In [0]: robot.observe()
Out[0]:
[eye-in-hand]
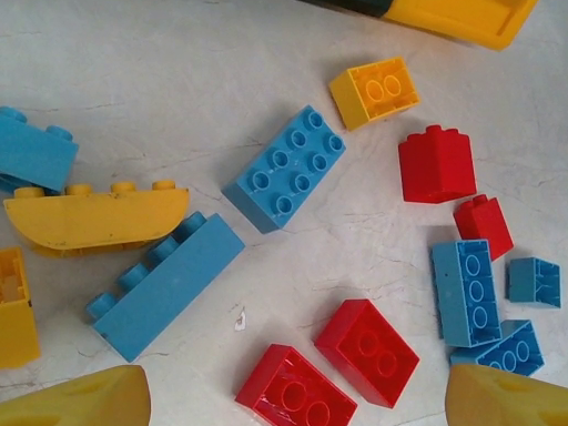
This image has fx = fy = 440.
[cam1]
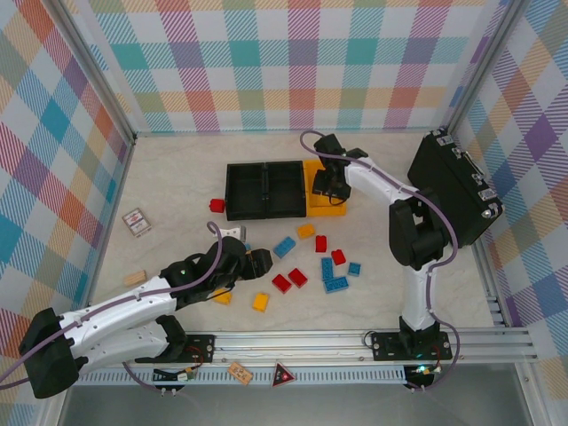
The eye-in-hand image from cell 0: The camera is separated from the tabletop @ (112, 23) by 20.7 centimeters.
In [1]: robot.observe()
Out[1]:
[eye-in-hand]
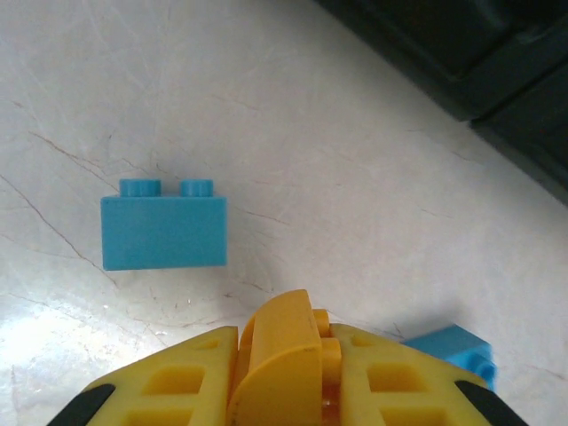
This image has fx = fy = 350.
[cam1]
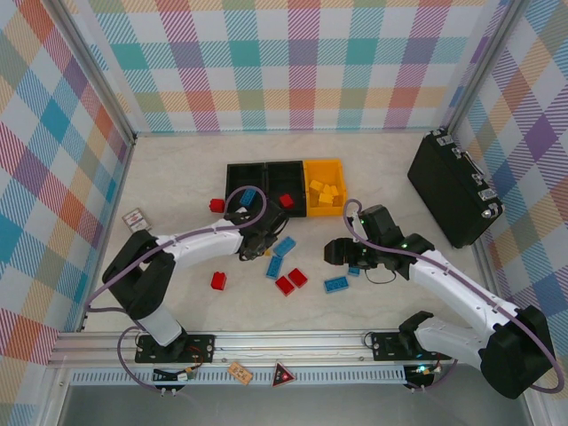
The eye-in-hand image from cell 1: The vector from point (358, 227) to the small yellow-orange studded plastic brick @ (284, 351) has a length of 8.2 centimeters.
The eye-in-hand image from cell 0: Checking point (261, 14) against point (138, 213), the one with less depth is point (138, 213).
